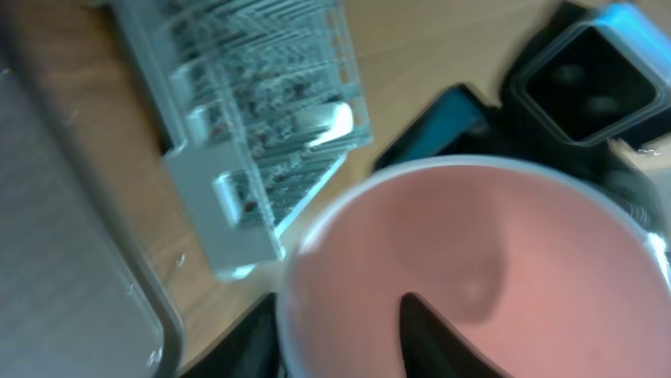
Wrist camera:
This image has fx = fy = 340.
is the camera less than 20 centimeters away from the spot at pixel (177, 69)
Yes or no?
no
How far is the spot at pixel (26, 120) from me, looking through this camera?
approx. 25.3 centimeters
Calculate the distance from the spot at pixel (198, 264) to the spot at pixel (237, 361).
approx. 36.5 centimeters
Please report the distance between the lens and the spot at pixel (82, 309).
approx. 27.1 centimeters
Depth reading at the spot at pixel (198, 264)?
approx. 39.4 centimeters
